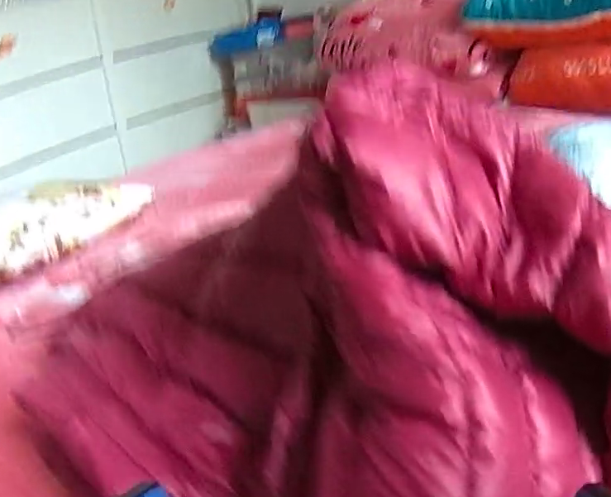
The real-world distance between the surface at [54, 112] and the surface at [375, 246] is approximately 223 centimeters.
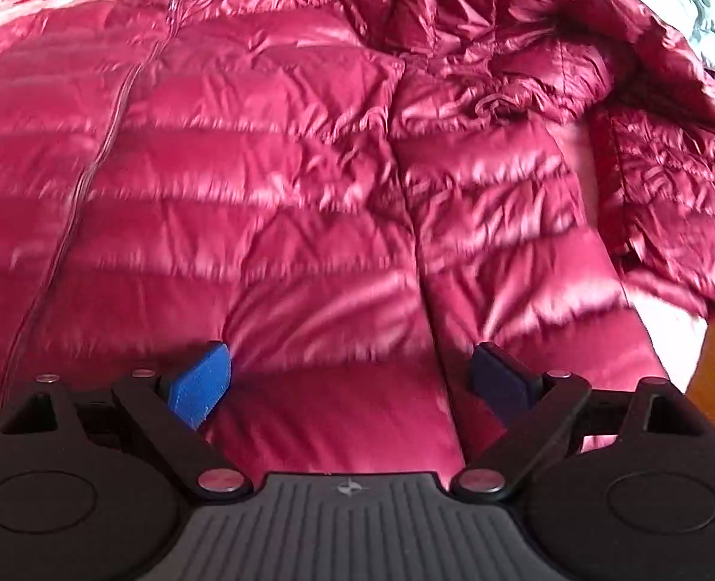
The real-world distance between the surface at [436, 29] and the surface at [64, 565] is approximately 34 centimeters.
